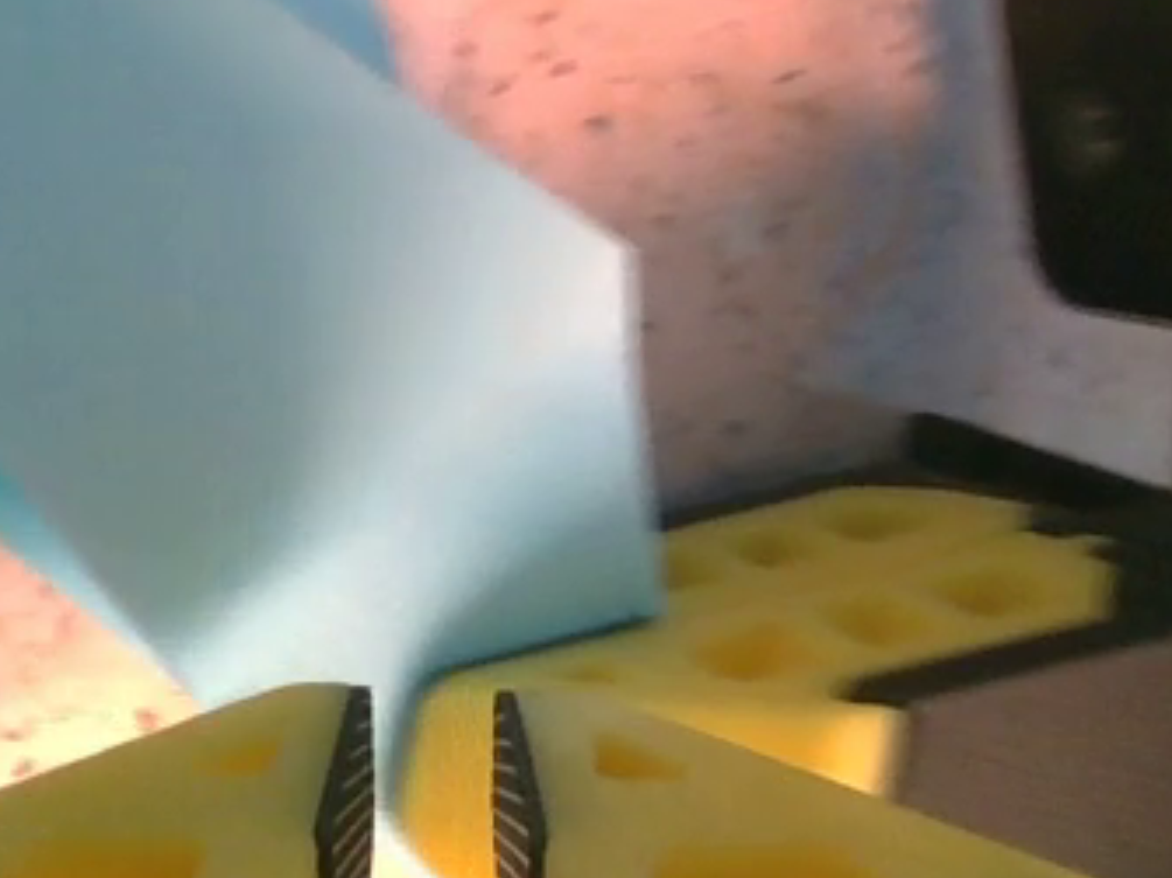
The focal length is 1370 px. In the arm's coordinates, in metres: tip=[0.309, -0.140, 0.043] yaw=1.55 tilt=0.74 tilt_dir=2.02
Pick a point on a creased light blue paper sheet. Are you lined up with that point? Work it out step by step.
Creased light blue paper sheet: at (257, 330)
Spot straight below the gripper: (262, 637)
Error right in the picture ≈ -0.001 m
Error up in the picture ≈ 0.026 m
Picture right, in the arm's axes = (cos(yaw), sin(yaw)) = (cos(1.55), sin(1.55)) = (0.021, 1.000)
Picture up, in the arm's axes = (-sin(yaw), cos(yaw)) = (-1.000, 0.021)
Move = error right × picture right + error up × picture up = -0.001 × (0.021, 1.000) + 0.026 × (-1.000, 0.021) = (-0.026, 0.000) m
Goal = tip + move = (0.309, -0.140) + (-0.026, 0.000) = (0.283, -0.140) m
Distance to move = √((-0.026)² + 0.000²) = 0.026 m
Lined up (within 0.02 m)? 0.026 ≥ 0.02, so no
